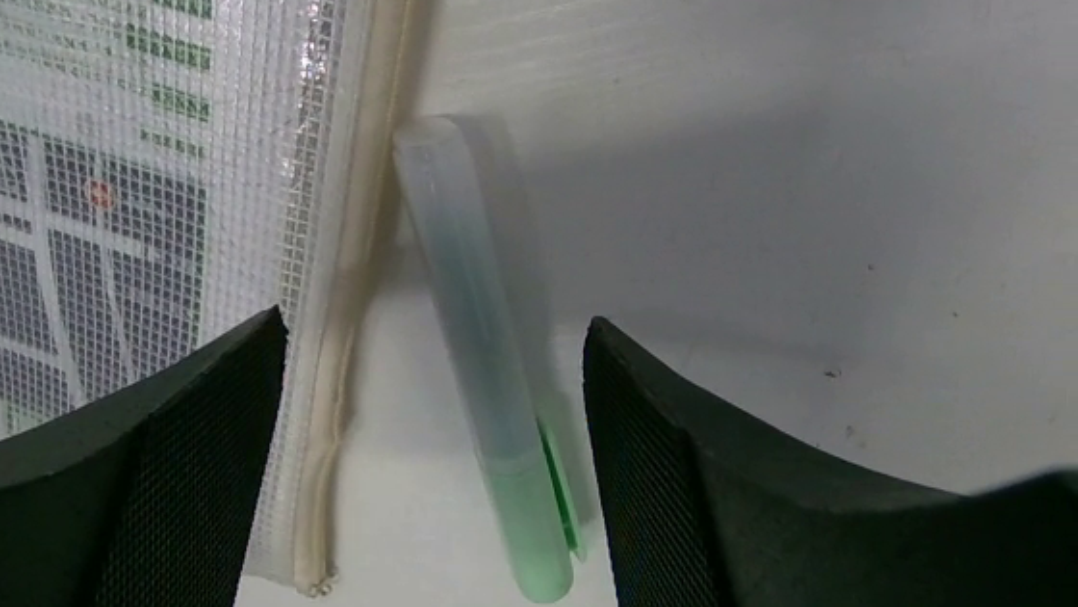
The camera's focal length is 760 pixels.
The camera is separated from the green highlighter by 17 centimetres.
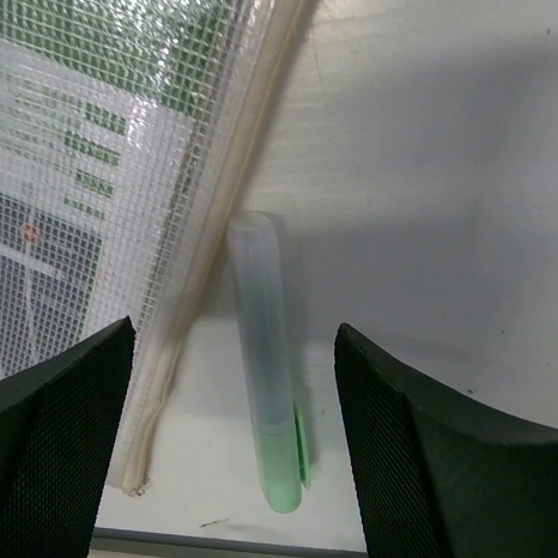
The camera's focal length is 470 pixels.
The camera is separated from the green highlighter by 15 centimetres.
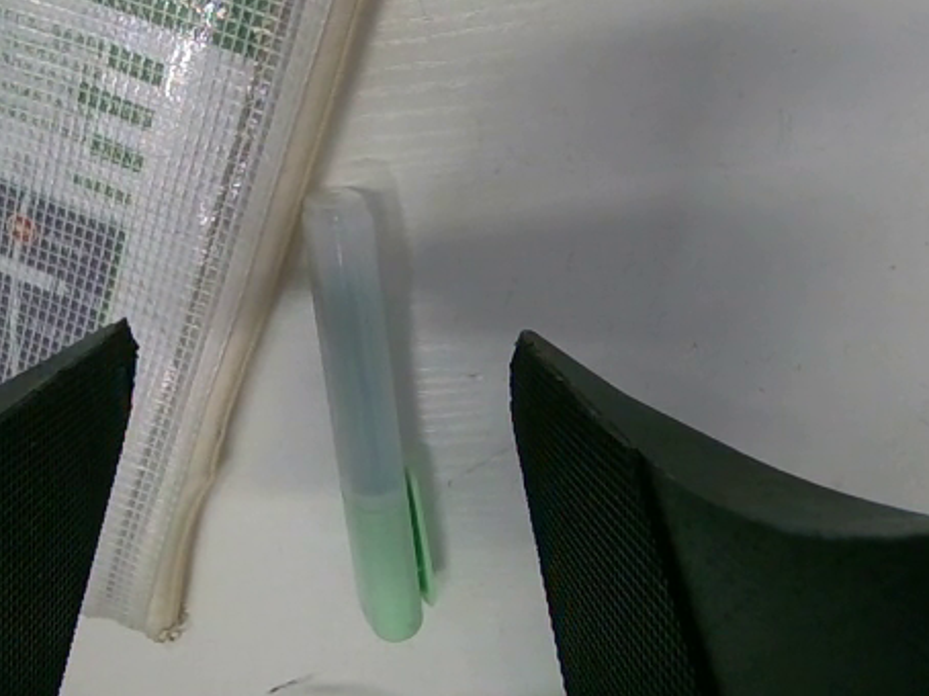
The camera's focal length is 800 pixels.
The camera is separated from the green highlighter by 20 centimetres.
